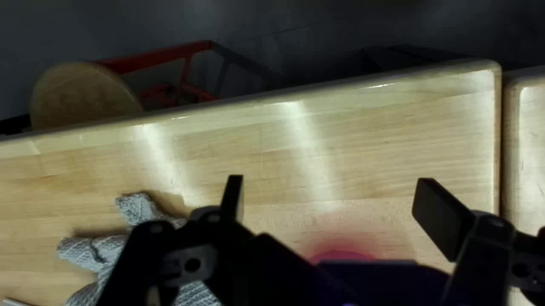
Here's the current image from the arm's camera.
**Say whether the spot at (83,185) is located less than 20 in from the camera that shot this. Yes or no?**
yes

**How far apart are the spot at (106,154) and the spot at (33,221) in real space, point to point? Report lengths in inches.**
6.5

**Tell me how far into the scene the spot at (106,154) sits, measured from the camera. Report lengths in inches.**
13.0

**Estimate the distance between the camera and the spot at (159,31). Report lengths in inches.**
54.1

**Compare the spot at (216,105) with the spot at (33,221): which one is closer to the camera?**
spot at (216,105)

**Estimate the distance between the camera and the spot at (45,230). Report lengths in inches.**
15.5

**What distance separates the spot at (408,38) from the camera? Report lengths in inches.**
44.1

